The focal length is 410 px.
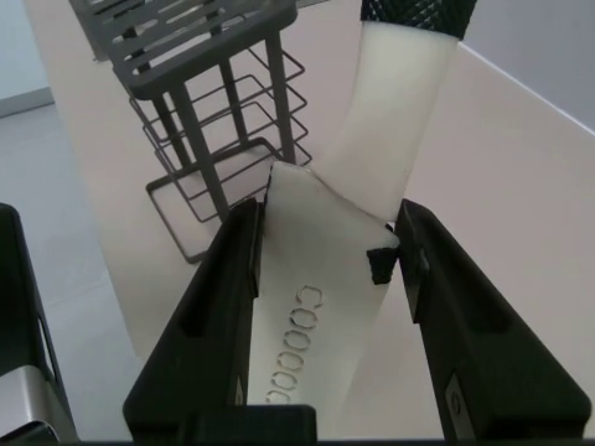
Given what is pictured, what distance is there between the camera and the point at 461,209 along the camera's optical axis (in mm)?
368

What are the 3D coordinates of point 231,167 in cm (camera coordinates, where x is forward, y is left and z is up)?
(42.1, 6.9, 5.7)

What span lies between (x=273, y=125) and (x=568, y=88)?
32.4 cm

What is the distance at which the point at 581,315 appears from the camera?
307mm

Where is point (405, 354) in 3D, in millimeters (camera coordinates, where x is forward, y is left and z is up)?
(306, -82, -100)

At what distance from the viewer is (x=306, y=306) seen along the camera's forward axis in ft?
0.40

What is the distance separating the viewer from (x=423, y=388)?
11.52 inches

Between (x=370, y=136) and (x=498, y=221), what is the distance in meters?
0.30

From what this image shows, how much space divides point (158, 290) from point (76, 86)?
13.59 inches

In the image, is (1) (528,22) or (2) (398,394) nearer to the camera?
(2) (398,394)

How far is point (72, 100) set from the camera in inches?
20.49

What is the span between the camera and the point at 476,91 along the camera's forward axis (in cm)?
44.7

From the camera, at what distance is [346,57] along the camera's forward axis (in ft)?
1.66

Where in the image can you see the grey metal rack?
[187, 50]

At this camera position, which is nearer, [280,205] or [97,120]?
[280,205]

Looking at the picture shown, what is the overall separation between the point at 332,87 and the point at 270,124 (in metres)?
0.09

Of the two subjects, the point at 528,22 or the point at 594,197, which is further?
the point at 528,22

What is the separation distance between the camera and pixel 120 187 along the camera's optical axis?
429mm
